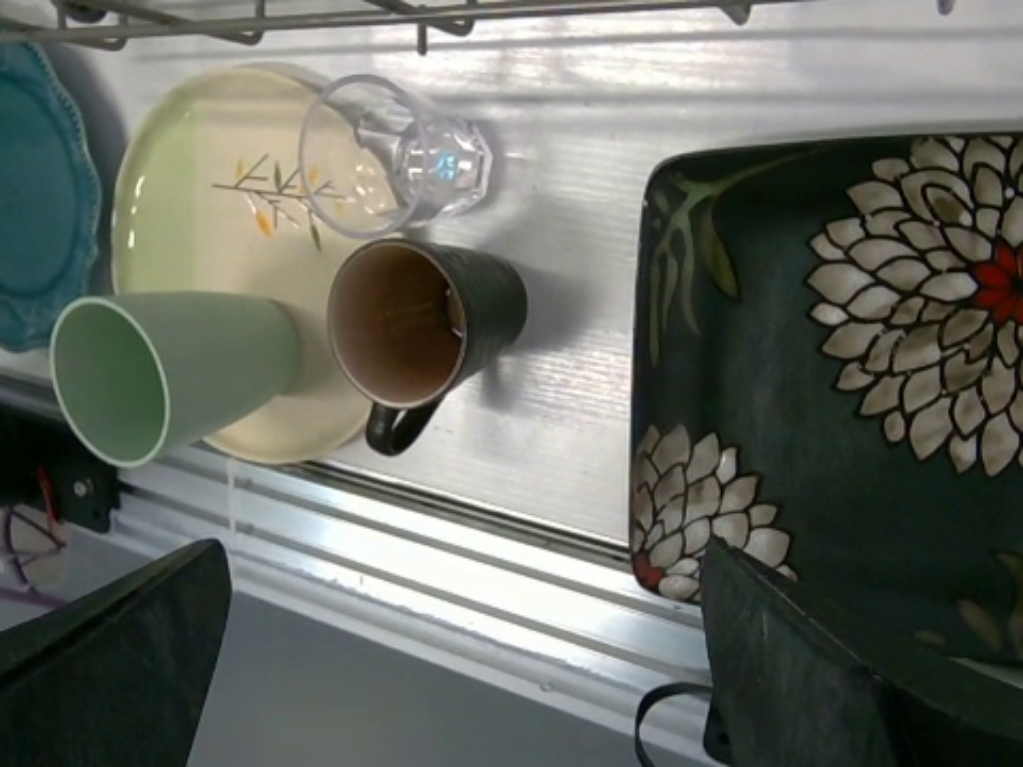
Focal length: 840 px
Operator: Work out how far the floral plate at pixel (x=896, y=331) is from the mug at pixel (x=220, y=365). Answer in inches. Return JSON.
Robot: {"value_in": 11.5}
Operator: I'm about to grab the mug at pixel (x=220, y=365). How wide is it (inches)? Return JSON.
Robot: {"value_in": 2.8}
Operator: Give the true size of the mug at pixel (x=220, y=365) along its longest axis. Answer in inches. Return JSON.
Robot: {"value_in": 4.6}
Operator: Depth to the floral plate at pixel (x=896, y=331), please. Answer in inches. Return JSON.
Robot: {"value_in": 12.7}
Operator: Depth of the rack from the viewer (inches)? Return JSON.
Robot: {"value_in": 17.8}
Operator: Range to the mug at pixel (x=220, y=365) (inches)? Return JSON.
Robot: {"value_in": 15.4}
